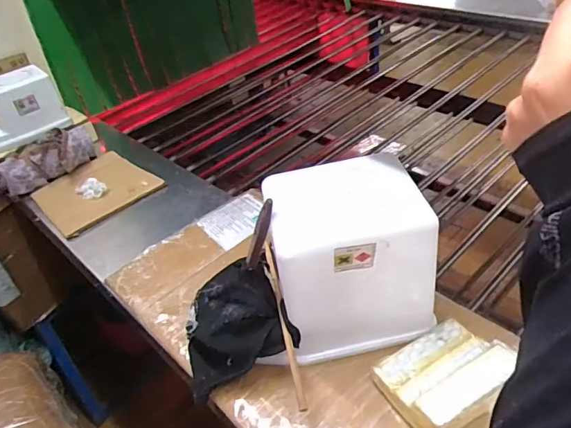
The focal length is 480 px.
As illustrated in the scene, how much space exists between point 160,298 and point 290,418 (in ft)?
0.788

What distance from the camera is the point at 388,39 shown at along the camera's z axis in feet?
5.225

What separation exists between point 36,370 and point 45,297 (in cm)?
53.6

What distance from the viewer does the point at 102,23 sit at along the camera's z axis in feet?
3.422

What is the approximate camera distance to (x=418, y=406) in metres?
0.423

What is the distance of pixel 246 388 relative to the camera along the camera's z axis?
1.652 feet

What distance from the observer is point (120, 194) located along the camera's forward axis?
32.24 inches

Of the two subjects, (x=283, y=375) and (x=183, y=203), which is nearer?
(x=283, y=375)

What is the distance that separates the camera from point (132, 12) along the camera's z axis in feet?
3.564

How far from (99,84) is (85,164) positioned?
239mm

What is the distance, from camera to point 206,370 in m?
0.529

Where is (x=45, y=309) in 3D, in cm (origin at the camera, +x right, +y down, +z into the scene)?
(-56.3, 22.5, 114.0)

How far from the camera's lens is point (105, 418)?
4.326 feet

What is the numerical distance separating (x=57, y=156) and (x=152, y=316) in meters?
0.416

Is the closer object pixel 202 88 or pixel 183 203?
pixel 183 203

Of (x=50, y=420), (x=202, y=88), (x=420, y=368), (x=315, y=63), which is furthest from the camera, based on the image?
(x=315, y=63)

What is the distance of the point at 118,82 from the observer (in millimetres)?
1108

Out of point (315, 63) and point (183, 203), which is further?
point (315, 63)

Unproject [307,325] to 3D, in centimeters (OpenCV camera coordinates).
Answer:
(2.1, 10.9, 47.5)

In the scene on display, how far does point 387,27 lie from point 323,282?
136.7 centimetres

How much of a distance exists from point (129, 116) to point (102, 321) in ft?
1.782

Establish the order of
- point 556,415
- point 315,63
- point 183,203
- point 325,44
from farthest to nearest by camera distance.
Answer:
point 315,63 → point 325,44 → point 183,203 → point 556,415

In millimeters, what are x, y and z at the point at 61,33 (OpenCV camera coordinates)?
(-454, -365, 983)
